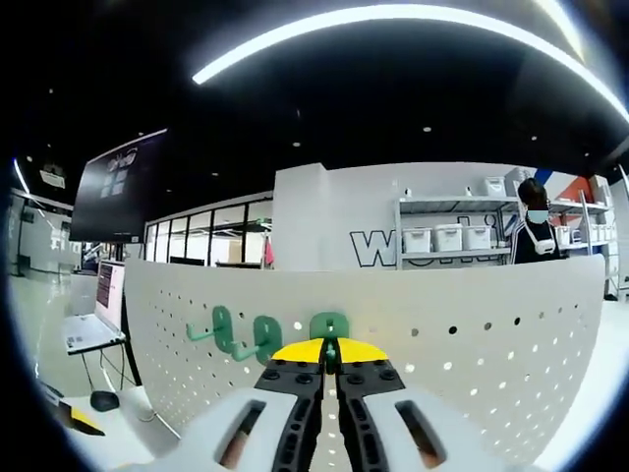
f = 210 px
Operator: distance the point at column 174, row 146 and the green hook assembly at column 329, row 325
Tell me briefly.
Robot: ~11.5 feet
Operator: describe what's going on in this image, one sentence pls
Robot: A fisheye view shows a gripper with yellow-marked tips at a green piece on a white perforated board, with a workspace and a person by metal shelving behind it.
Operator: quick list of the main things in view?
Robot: pegboard, green hooks, gripper, laptop, wall screen, shelves, bins, person
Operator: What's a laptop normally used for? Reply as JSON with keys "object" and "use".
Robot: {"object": "laptop", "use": "running software and doing computer work"}
Operator: Tell me which of the green hook assembly at column 329, row 325 and the point at column 422, row 78 sits nearer to the lens. Tell me briefly.
Robot: The green hook assembly at column 329, row 325.
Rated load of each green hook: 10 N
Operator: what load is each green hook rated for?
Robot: 10 N
